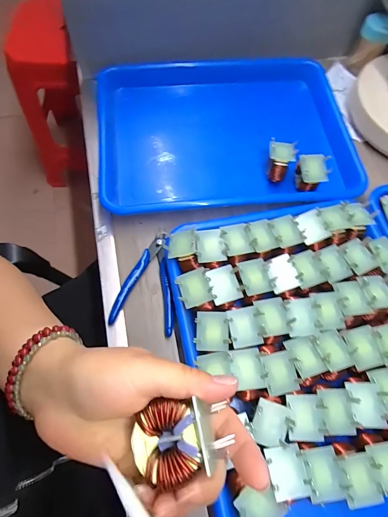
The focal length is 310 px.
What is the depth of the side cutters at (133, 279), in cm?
34.3
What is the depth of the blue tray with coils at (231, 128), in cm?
42.2
